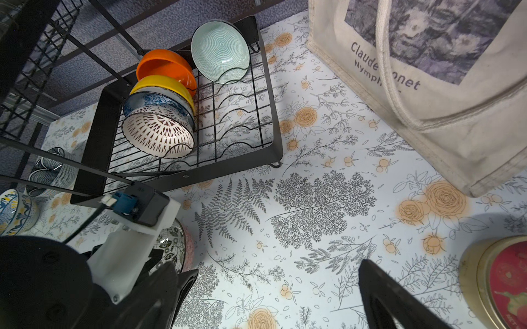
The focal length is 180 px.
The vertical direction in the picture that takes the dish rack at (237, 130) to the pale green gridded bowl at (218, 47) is up.
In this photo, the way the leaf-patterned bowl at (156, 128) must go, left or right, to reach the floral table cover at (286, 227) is right.
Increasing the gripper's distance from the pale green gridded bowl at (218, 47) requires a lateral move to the right.
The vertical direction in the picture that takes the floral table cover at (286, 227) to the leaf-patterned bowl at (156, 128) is up.
